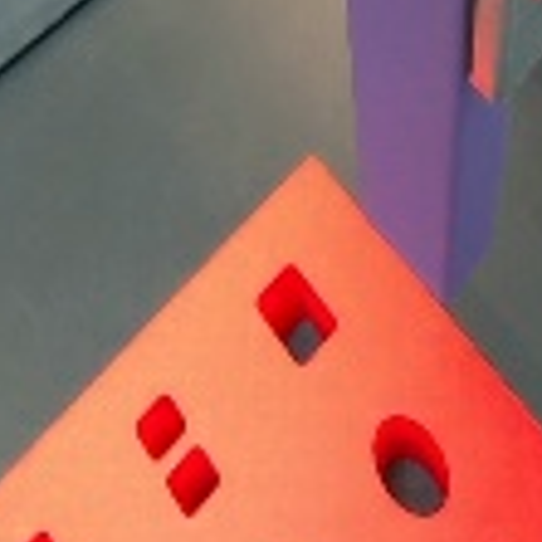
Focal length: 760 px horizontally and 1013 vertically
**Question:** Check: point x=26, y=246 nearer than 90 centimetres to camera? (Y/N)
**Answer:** Y

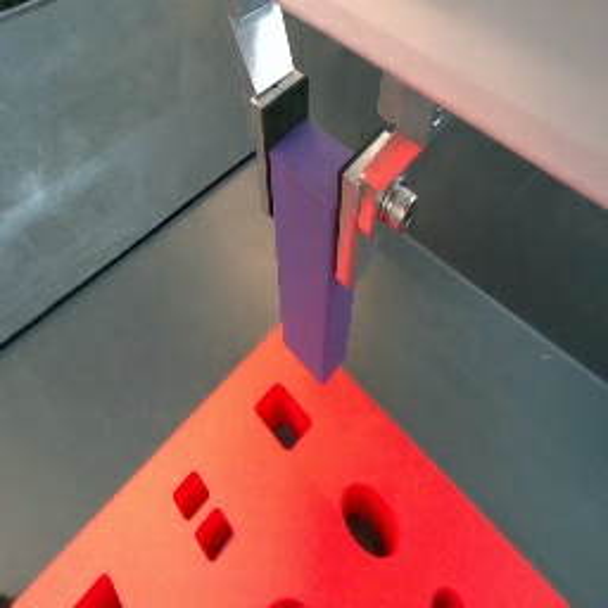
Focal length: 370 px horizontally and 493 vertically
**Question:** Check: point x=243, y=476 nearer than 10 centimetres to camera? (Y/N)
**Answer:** N

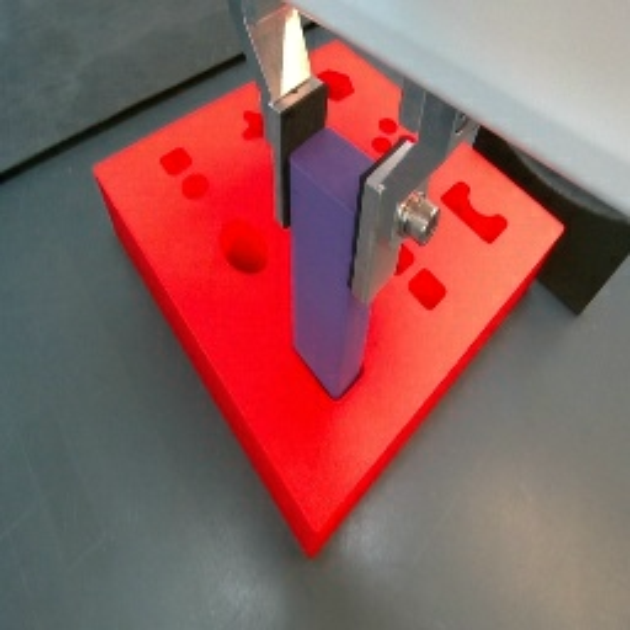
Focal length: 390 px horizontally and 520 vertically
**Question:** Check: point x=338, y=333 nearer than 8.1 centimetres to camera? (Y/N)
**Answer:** N

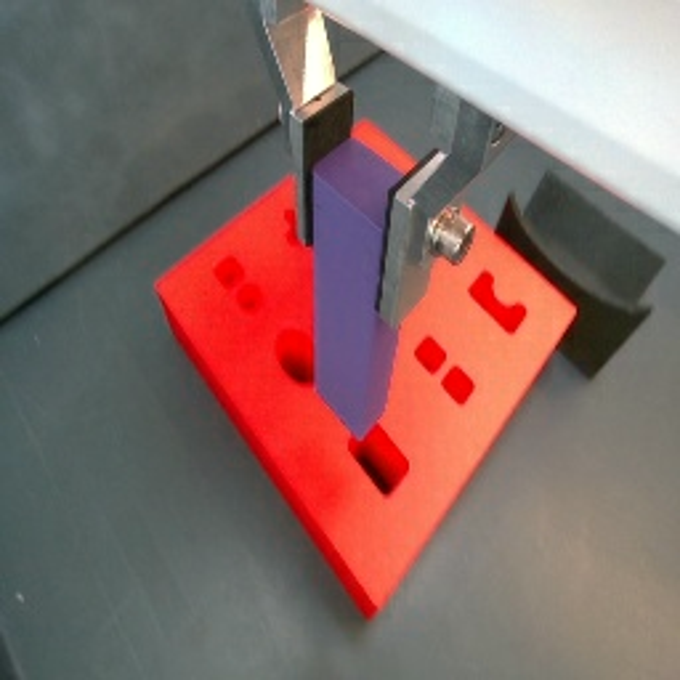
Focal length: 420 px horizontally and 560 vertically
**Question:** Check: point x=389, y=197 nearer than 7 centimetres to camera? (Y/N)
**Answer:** N

